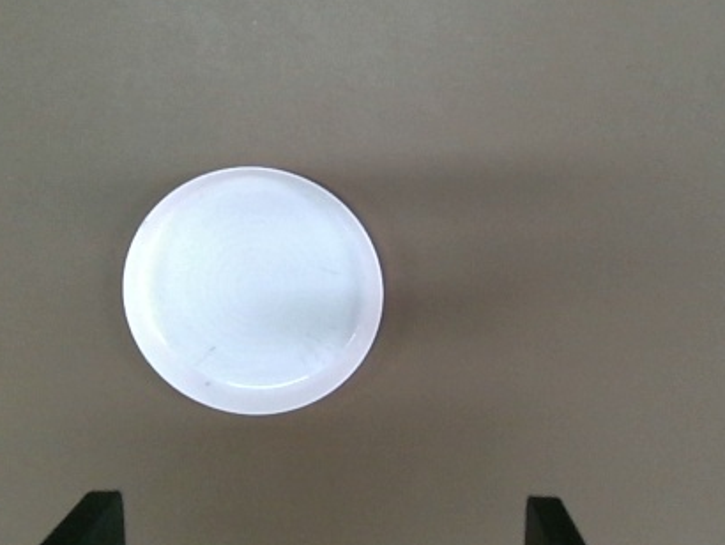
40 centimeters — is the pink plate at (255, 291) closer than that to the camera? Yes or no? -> no
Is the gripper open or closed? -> The gripper is open.
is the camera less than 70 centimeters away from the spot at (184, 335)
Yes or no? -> yes
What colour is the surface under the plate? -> Brownish grey
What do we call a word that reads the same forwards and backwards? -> A word that reads the same both ways is called a palindrome.
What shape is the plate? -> The plate is round.
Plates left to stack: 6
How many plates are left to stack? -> 6 plates
